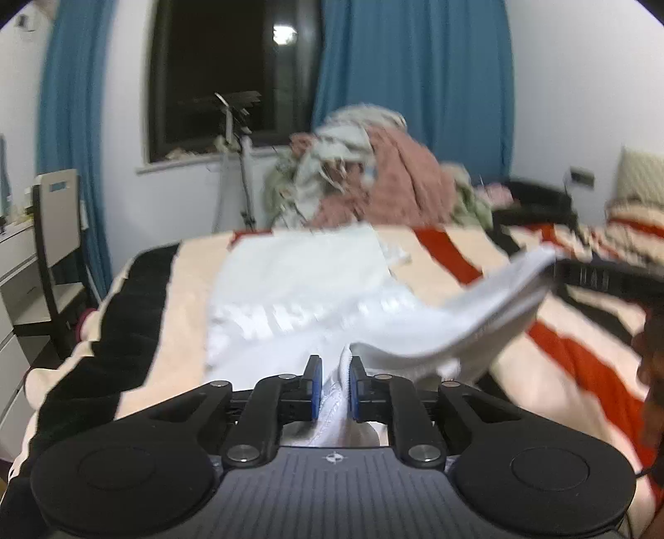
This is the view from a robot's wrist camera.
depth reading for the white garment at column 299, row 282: 0.5 m
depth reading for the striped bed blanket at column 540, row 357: 0.3 m
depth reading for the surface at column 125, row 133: 1.3 m
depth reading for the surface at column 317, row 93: 1.4 m
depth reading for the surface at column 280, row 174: 1.4 m
